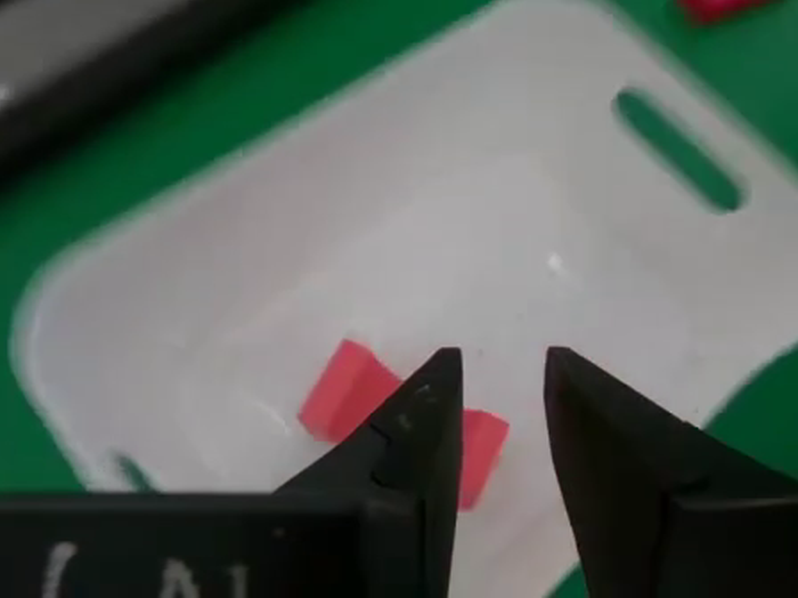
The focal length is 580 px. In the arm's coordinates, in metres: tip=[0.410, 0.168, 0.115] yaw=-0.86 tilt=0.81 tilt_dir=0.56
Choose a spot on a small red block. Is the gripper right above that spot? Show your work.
Small red block: at (483, 428)
Spot straight below the gripper: (429, 466)
Offset right in the image ≈ 0.014 m
Offset up in the image ≈ 0.007 m
Image right, in the arm's axes = (cos(yaw), sin(yaw)) = (cos(-0.86), sin(-0.86)) = (0.652, -0.758)
Image up, in the arm's axes = (-sin(yaw), cos(yaw)) = (0.758, 0.652)
Move = offset right × image right + offset up × image up = 0.014 × (0.652, -0.758) + 0.007 × (0.758, 0.652) = (0.014, -0.006) m
Goal = tip + move = (0.410, 0.168) + (0.014, -0.006) = (0.424, 0.162) m
Length of the move = √(0.014² + (-0.006)²) = 0.015 m
Lined up (within 0.02 m)? 0.015 < 0.02, so yes
